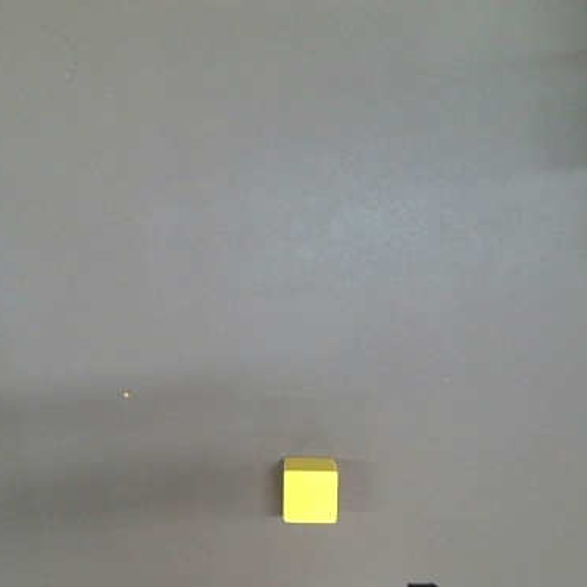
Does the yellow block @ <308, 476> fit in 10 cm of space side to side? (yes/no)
Yes
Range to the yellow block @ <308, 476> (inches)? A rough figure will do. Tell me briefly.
From the lens, the yellow block @ <308, 476> is about 22 in away.
